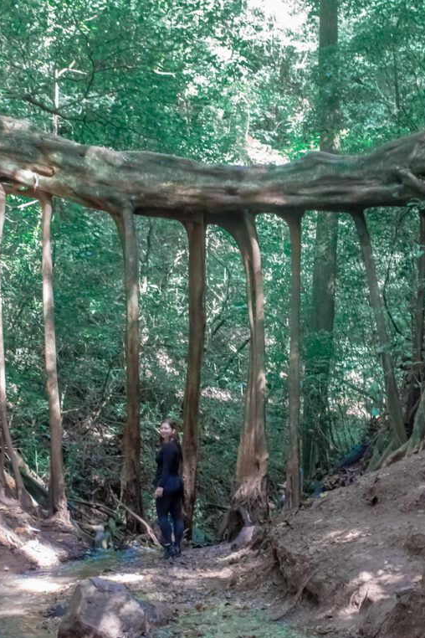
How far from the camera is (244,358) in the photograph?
1555 centimetres

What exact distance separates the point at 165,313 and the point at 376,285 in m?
5.89

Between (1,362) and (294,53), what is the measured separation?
1499 cm

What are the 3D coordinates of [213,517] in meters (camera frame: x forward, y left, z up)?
(13.71, -0.02, -3.23)

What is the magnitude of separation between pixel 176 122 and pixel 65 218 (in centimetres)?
220

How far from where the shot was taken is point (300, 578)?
6.70 meters

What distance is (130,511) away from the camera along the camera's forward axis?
10.2 m

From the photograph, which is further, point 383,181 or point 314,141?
point 314,141

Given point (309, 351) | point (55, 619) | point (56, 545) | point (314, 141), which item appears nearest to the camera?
point (55, 619)

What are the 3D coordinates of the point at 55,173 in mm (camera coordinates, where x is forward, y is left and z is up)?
(10210, 1871, 1729)

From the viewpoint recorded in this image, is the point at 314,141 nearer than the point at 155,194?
No

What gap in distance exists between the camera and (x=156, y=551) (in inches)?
393

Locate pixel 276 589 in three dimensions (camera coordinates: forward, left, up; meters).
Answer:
(7.08, -0.54, -2.30)

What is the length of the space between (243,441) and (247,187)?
9.80 ft

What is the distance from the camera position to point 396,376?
1262 cm

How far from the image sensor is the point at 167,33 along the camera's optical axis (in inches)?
486

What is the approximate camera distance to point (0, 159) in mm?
9983

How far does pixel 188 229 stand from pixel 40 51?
15.5 ft

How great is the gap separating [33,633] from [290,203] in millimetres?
5752

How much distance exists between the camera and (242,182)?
10.0 m

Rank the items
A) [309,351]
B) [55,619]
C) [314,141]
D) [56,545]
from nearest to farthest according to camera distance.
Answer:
[55,619]
[56,545]
[309,351]
[314,141]

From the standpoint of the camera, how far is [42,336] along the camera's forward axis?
13810 mm

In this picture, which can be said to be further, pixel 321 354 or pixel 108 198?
pixel 321 354
